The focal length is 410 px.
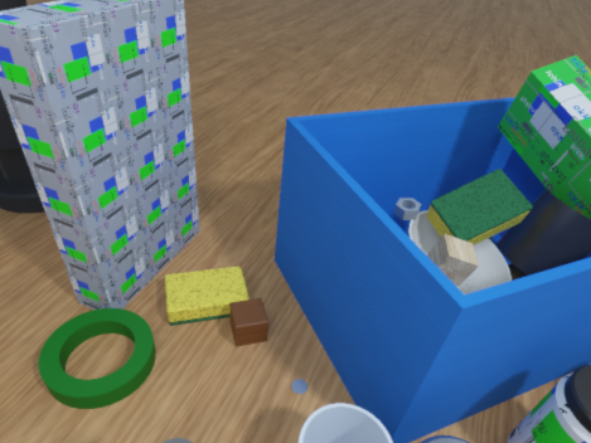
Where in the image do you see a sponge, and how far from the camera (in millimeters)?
(203, 295), 506 millimeters

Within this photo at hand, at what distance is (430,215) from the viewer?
19.60 inches

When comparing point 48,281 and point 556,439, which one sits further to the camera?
point 48,281

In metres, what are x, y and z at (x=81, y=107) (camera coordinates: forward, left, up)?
(0.368, 0.188, 0.099)

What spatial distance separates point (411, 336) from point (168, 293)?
30.6 centimetres

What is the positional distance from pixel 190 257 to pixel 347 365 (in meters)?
0.282

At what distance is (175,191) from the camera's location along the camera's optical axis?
550 millimetres

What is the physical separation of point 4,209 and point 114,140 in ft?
1.160

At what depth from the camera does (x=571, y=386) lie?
34.0cm

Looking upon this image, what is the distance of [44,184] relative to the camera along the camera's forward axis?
40.1 centimetres

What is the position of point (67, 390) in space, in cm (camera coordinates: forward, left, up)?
(39.4, 22.5, -16.7)

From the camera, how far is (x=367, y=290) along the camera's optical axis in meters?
0.376

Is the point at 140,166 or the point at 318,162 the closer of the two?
the point at 318,162

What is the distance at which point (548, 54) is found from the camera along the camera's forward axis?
70.04 inches

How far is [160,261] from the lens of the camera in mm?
563

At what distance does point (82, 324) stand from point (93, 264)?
0.239 feet

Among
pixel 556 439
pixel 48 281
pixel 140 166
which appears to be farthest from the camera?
pixel 48 281

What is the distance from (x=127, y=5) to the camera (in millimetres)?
389
